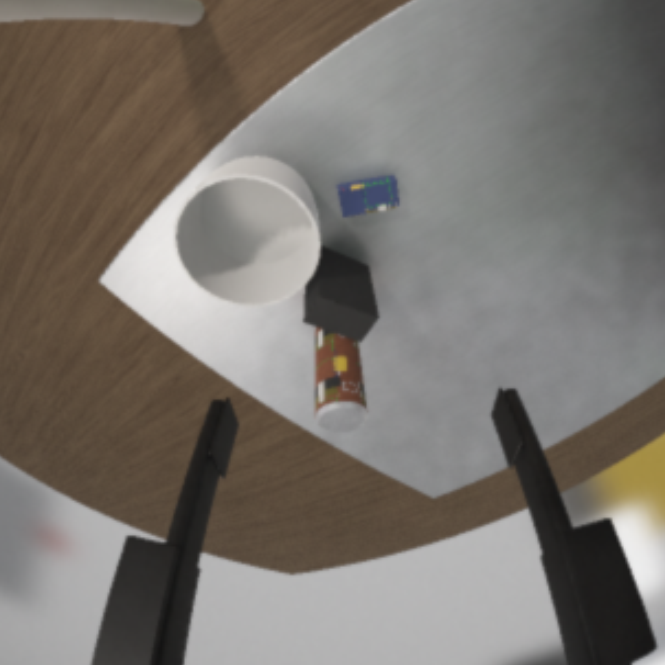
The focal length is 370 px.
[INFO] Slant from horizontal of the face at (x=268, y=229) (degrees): 0
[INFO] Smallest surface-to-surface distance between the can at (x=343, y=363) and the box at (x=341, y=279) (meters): 0.043
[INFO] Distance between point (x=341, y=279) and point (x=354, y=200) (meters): 0.076
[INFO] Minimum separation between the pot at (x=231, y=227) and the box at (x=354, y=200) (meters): 0.023
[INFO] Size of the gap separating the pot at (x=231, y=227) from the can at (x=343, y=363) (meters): 0.090
